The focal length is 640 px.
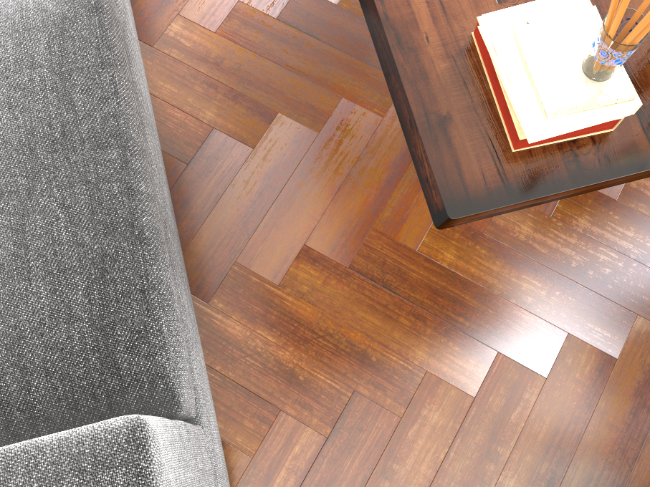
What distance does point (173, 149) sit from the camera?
1802 mm

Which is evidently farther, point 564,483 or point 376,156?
point 376,156

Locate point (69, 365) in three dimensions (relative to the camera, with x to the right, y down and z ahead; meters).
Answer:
(-0.50, 0.24, 1.22)

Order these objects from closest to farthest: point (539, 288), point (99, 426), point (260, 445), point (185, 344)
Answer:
point (99, 426) < point (185, 344) < point (260, 445) < point (539, 288)

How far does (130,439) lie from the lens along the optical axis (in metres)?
0.93

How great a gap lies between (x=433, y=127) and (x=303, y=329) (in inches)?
31.5

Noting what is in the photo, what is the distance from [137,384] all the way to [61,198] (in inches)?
16.9

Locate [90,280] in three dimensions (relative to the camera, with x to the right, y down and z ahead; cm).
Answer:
(-47, 7, 128)

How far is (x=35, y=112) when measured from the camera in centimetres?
140

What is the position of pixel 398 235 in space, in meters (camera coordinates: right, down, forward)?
(0.20, -0.02, 1.72)

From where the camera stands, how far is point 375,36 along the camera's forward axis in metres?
1.06

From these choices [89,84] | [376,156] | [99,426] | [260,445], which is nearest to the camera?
[99,426]

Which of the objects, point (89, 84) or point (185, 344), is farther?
point (89, 84)

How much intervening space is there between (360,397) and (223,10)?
1.22m

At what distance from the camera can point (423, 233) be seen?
1.72 metres

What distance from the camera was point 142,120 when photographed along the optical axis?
1.64 meters

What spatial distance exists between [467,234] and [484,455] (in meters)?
0.57

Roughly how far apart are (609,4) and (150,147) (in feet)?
3.56

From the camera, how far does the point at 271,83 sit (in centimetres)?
187

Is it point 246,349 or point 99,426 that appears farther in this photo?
point 246,349

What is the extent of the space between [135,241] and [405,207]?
748 millimetres

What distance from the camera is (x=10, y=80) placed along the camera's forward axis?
1.42 metres

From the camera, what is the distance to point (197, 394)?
55.4 inches
